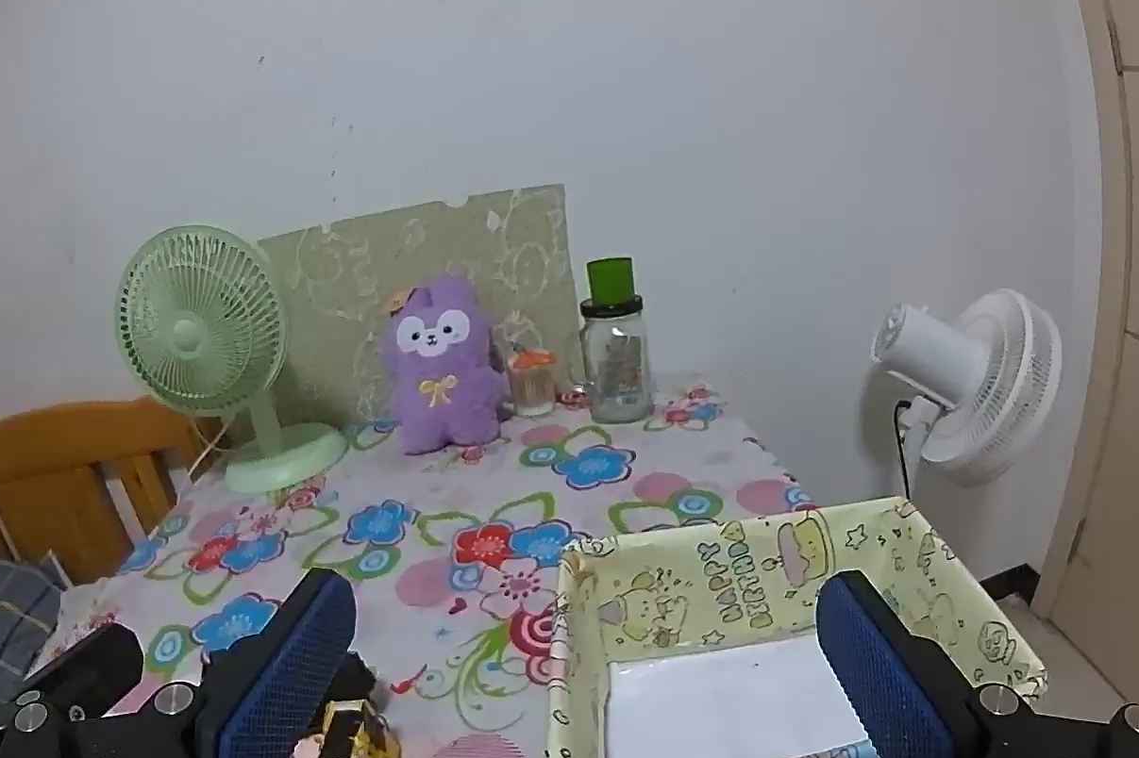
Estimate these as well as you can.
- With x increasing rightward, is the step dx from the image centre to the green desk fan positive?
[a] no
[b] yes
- a
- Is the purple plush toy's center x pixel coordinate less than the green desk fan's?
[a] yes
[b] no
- b
